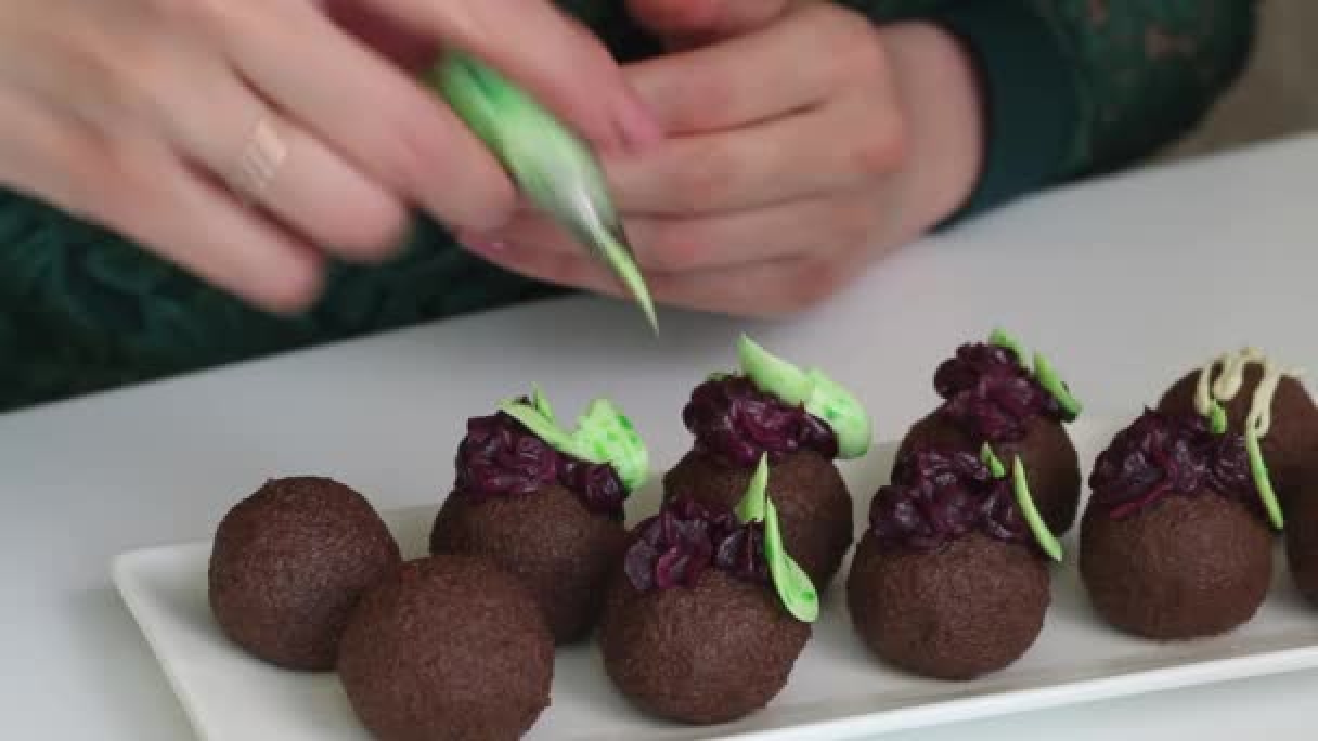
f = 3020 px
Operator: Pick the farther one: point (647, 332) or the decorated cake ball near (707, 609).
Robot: point (647, 332)
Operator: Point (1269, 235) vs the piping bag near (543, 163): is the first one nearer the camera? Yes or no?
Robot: no
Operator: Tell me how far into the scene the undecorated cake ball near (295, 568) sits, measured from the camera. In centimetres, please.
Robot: 67.1 centimetres
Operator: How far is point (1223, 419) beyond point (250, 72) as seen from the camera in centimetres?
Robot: 10.9 centimetres
